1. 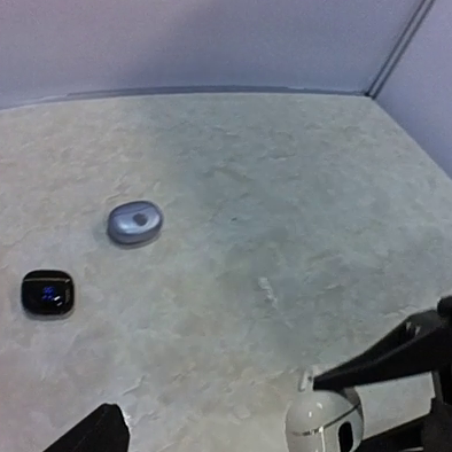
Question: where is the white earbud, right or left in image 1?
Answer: Right

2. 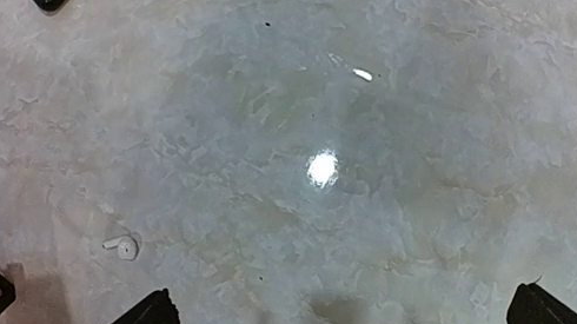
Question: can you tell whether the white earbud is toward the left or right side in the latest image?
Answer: Left

